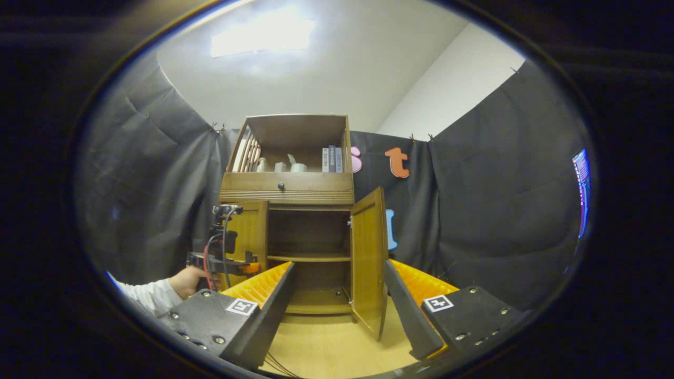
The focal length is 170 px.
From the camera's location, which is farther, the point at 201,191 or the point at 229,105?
the point at 229,105

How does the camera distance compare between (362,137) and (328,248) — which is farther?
(362,137)

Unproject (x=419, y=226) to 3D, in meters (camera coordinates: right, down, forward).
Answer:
(0.550, 0.251, 1.018)

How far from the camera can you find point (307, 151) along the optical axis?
3.439 ft

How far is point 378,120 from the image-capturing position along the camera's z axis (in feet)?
7.47

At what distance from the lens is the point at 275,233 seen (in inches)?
32.39

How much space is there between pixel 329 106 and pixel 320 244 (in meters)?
1.93

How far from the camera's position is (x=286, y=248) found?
0.81 m

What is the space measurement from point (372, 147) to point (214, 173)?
1.19 meters

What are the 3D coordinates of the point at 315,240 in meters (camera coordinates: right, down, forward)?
(-0.122, 0.284, 0.856)

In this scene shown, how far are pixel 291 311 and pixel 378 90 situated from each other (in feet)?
8.08

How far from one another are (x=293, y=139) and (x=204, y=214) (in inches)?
30.41

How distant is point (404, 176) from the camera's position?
1198 mm

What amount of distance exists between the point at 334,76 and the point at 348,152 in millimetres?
1477

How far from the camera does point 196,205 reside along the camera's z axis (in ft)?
2.42

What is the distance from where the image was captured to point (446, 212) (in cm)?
100.5

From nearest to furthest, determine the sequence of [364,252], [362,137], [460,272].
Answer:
1. [364,252]
2. [460,272]
3. [362,137]

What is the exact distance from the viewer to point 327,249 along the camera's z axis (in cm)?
85.5

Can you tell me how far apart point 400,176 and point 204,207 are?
137.0cm

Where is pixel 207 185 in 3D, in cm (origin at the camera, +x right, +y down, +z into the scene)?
(-83.5, -5.9, 83.6)

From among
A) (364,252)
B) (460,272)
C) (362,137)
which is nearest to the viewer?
(364,252)

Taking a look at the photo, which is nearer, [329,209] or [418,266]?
[329,209]

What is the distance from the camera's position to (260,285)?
0.314 feet
